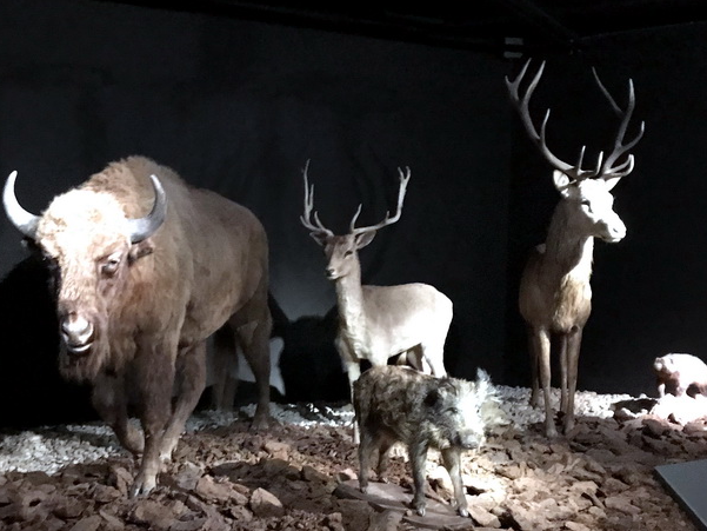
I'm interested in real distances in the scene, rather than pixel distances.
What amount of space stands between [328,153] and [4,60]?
2.38 meters

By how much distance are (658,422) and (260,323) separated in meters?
2.64

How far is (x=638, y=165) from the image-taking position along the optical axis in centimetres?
708

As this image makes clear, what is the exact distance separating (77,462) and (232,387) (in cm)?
153

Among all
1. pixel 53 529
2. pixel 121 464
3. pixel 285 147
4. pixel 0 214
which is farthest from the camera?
pixel 285 147

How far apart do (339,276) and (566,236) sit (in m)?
1.32

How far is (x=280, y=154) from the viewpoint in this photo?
21.6 ft

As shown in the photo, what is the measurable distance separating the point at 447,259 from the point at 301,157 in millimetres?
1552

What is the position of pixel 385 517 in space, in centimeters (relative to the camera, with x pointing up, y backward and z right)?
(-104, -360, 13)

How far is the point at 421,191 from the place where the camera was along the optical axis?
7.18 meters

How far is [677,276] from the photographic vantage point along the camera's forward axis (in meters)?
6.96

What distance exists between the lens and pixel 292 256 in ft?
21.8

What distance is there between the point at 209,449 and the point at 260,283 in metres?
1.12

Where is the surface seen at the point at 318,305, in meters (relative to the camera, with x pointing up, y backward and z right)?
(-0.31, -6.80, -0.27)

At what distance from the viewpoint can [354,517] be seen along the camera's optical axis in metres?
3.70

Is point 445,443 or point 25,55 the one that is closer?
point 445,443

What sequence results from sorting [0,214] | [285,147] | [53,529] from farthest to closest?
[285,147]
[0,214]
[53,529]

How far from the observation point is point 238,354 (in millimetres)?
6225

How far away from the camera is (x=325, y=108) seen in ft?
22.0

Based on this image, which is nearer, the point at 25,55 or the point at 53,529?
the point at 53,529

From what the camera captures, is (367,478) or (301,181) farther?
(301,181)

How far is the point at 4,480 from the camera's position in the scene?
4197 mm

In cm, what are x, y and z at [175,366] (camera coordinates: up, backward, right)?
(-57, -489, -100)
